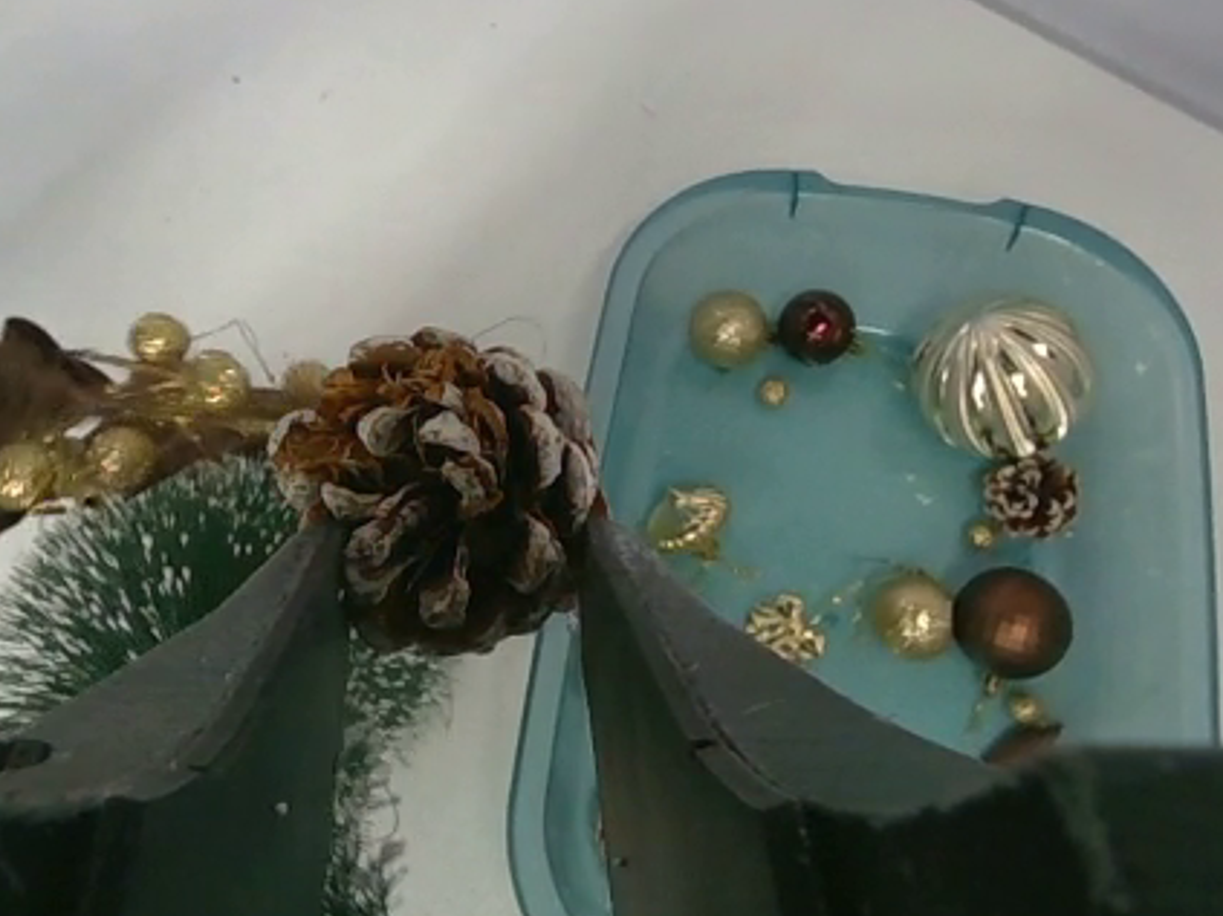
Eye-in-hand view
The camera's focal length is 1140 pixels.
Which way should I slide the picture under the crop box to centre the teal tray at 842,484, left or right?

left

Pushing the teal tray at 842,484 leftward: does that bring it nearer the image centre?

yes

